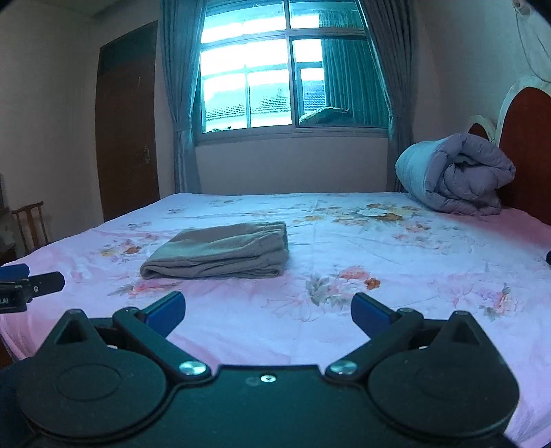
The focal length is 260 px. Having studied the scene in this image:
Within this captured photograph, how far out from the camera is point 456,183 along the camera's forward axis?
83.4 cm

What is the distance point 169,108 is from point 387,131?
178.8 centimetres

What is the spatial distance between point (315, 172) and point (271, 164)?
0.352m

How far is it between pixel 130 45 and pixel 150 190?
1.606 meters

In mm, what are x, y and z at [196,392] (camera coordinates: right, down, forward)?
(-18, 36, 48)

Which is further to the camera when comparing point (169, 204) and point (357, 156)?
point (357, 156)

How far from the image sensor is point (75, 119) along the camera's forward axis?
5.827 feet

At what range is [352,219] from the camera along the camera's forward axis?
2.988 ft

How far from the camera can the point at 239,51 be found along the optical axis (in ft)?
5.855

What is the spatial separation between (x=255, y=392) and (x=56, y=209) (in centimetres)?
266.2

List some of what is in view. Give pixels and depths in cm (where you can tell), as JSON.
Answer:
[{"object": "curtained window", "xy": [293, 76]}, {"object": "rolled grey-blue quilt", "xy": [458, 172], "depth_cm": 82.7}, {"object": "pink floral sheet", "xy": [396, 248], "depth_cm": 62.1}]

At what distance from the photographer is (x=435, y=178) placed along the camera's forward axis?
84.9 cm

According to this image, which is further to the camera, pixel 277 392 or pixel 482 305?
pixel 482 305

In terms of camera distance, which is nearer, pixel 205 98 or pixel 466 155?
pixel 466 155

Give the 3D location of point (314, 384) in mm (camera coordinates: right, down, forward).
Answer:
(10, 35, 52)

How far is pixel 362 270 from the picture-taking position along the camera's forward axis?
53.2cm

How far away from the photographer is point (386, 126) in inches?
69.43

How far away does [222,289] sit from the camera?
19.38 inches
